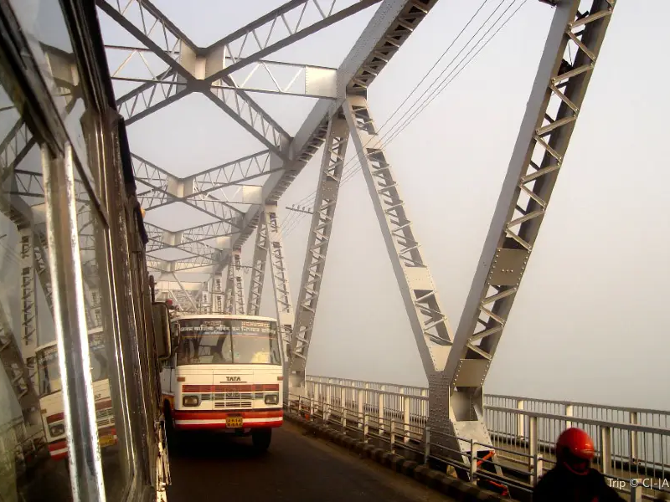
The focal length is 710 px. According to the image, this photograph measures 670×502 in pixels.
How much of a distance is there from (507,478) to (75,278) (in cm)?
857

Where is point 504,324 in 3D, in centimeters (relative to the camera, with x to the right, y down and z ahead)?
(273, 118, 1136)

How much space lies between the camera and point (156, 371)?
8.64 metres

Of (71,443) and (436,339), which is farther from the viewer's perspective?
(436,339)

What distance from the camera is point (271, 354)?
15.2m

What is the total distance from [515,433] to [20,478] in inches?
410

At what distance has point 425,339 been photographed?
13.2m

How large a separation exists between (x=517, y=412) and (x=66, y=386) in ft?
30.6

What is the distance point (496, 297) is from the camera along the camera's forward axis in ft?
36.2

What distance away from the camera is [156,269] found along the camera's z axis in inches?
1900

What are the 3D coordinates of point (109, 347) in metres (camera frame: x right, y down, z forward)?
(-0.94, 0.40, 2.95)

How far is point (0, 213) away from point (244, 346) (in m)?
13.6

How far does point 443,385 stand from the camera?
1215 centimetres

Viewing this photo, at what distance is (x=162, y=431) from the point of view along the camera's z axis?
7.79m

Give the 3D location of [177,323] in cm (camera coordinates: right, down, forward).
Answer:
(-334, 153, 1499)

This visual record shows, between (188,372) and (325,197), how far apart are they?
24.2ft

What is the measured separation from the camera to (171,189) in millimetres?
26943

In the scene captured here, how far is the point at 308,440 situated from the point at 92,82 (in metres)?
15.4

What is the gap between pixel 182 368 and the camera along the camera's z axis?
1431cm

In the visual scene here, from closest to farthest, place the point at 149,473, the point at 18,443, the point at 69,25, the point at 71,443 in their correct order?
the point at 18,443 < the point at 71,443 < the point at 69,25 < the point at 149,473

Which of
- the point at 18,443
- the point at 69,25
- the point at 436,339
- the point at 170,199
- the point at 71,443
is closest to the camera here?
the point at 18,443

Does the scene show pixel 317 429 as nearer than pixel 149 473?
No

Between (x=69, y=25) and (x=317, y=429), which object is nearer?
(x=69, y=25)
